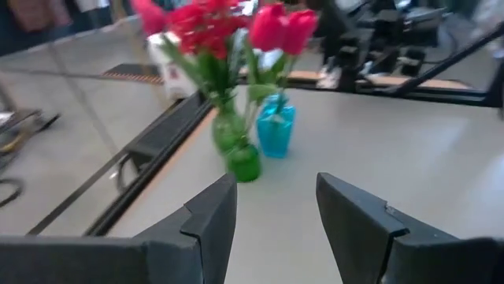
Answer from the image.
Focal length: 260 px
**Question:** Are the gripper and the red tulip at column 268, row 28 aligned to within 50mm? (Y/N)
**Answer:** N.

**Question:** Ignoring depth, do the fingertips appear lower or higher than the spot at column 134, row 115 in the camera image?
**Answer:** The fingertips are lower in the camera image.

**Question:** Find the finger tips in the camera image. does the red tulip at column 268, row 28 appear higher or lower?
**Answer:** The red tulip at column 268, row 28 is higher in the camera image.

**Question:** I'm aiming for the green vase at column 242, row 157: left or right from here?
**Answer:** That's left.

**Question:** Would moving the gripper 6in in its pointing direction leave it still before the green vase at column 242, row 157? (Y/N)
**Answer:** Y.

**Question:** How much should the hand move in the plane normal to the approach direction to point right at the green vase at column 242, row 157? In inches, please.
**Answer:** Move 1.3in to the left and 4.9in down.

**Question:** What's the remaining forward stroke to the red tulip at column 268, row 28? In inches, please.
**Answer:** Roughly 7.0in ahead of the tips.

